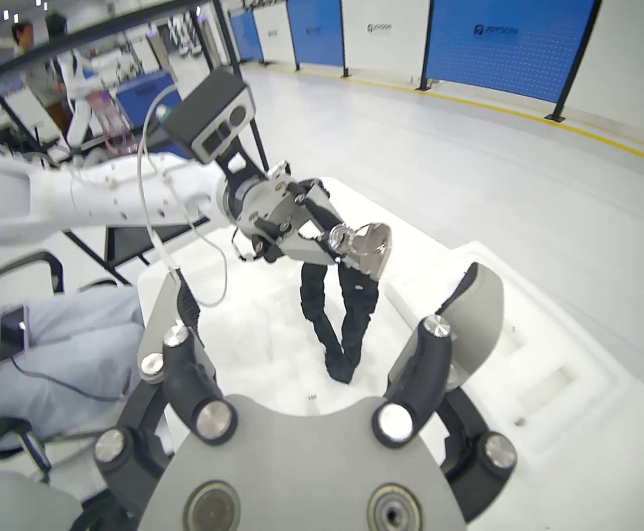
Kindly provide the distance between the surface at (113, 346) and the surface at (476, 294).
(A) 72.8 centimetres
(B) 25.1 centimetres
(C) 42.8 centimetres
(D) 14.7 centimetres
A
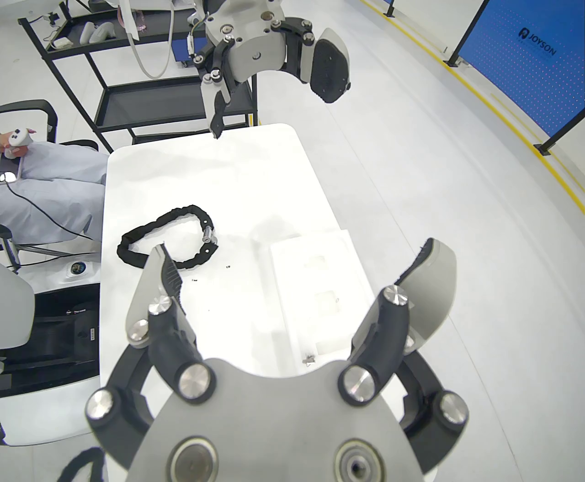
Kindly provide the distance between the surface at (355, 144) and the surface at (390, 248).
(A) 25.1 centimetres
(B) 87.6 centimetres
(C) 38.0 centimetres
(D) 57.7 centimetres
B
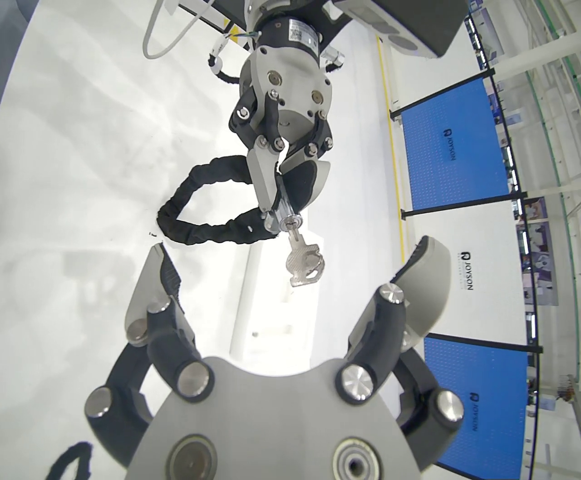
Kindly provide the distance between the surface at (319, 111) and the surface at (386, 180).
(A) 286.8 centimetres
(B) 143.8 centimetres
A
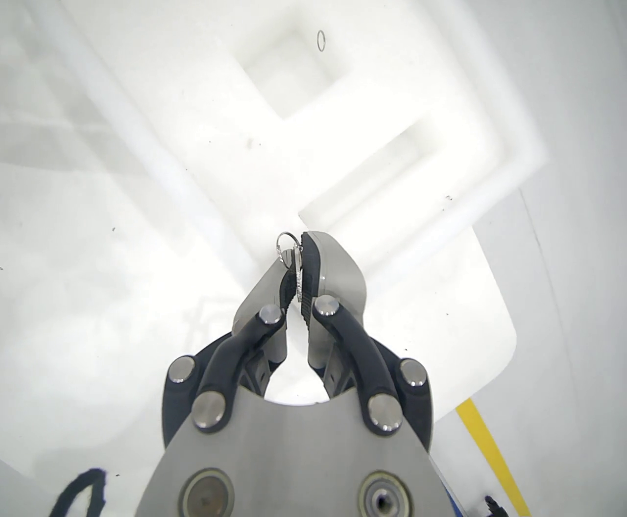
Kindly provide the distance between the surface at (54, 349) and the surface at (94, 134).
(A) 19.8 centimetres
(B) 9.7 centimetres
A
